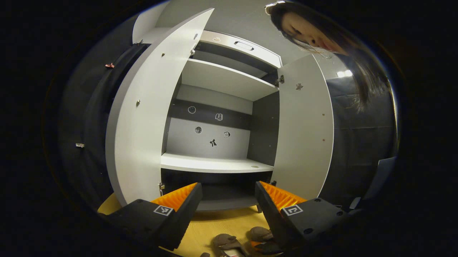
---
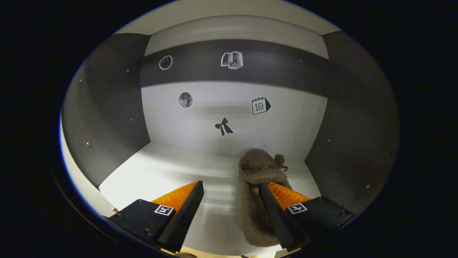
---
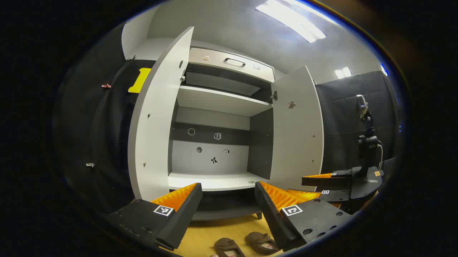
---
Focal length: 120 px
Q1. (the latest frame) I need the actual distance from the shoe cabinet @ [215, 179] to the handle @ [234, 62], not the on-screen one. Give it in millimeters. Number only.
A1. 716

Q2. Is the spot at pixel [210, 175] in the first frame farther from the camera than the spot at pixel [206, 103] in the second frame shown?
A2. Yes

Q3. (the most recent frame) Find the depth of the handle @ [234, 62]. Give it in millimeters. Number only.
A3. 516

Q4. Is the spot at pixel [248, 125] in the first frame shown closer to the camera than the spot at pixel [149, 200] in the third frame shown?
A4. No

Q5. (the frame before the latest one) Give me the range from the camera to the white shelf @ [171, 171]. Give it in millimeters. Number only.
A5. 227

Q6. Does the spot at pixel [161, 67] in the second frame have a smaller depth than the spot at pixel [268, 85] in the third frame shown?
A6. Yes

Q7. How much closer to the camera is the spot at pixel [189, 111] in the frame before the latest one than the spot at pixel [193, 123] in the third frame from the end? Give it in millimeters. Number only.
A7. 362

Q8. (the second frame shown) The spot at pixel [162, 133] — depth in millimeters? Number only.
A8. 306

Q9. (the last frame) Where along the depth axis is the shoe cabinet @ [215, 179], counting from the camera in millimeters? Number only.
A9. 533

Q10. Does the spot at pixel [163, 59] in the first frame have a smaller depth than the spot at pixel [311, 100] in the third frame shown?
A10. Yes

